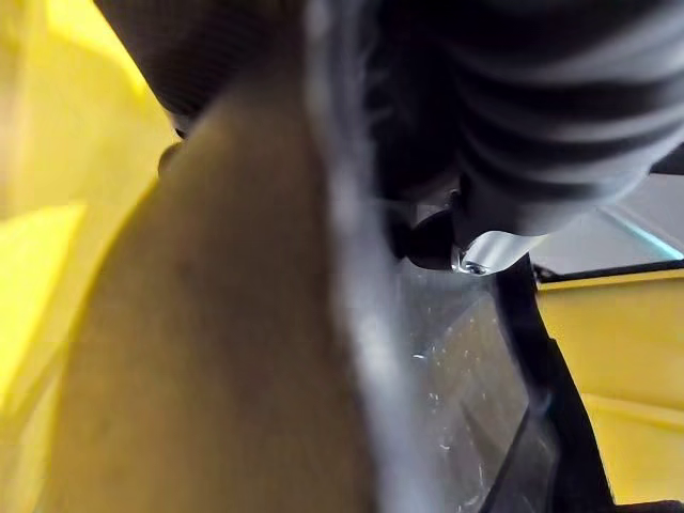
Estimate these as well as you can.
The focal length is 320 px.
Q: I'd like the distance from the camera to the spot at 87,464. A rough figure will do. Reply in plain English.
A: I'd say 5 inches.
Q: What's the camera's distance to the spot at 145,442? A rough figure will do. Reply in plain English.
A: Close to 3 inches.
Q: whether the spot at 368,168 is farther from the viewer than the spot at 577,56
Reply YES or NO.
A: YES
